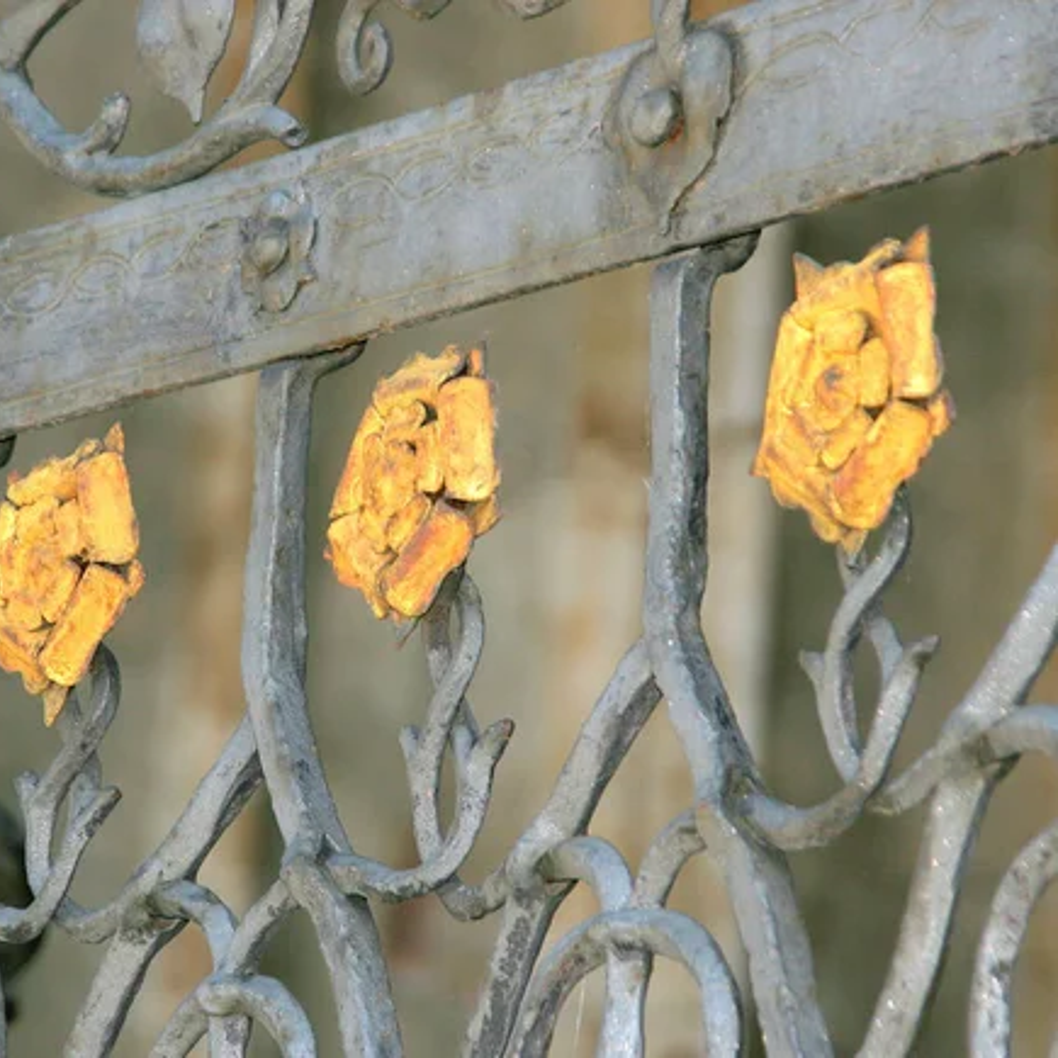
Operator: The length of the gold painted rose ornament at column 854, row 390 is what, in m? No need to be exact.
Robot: 0.09 m
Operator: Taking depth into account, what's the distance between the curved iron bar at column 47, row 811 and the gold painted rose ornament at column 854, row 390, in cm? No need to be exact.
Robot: 33 cm
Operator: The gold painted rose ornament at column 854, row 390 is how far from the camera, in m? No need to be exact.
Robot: 1.37 m
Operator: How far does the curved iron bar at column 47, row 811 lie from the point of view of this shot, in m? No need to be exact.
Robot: 1.56 m
